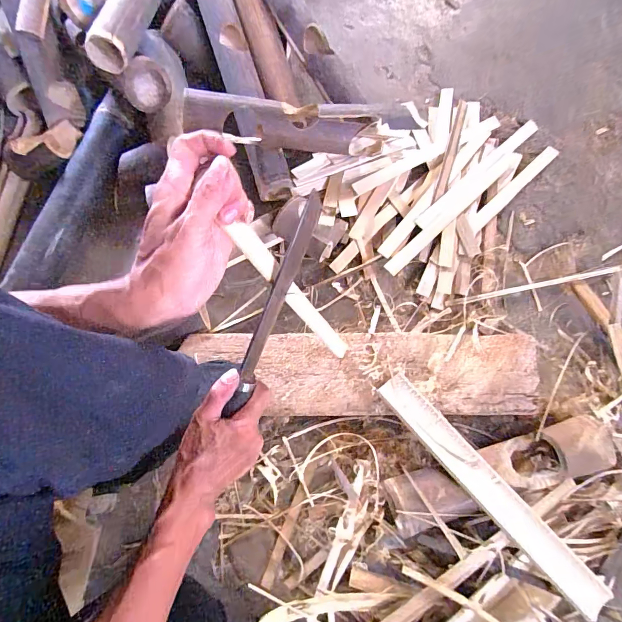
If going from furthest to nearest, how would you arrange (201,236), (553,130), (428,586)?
(553,130) > (428,586) > (201,236)

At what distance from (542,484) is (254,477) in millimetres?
394

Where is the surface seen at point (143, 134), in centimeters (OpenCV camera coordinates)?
(-31.0, -32.7, 70.5)

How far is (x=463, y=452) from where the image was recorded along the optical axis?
0.50 m

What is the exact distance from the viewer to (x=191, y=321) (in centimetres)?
57.1

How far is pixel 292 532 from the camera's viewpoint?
1.755 ft

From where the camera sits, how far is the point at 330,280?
636mm

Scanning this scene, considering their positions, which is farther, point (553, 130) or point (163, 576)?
point (553, 130)

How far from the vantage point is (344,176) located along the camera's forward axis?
26.22 inches

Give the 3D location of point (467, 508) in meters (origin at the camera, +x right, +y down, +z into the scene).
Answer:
(0.201, 0.254, 0.491)

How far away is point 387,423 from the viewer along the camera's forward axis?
56.4 cm

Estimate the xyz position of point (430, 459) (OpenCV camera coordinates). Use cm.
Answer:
(17.0, 21.3, 54.5)

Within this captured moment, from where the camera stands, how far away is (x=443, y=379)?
549mm

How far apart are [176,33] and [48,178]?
36.7 centimetres

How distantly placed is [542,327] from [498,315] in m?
0.07

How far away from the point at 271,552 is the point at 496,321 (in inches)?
18.97

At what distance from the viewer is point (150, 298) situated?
0.905 feet

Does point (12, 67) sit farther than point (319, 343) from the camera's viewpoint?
Yes

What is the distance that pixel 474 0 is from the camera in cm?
84.0

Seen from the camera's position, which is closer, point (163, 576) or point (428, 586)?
point (163, 576)

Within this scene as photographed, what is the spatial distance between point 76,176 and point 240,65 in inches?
13.97

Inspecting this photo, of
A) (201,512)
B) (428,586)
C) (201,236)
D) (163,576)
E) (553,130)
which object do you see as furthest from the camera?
(553,130)

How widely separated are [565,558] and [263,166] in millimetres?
692
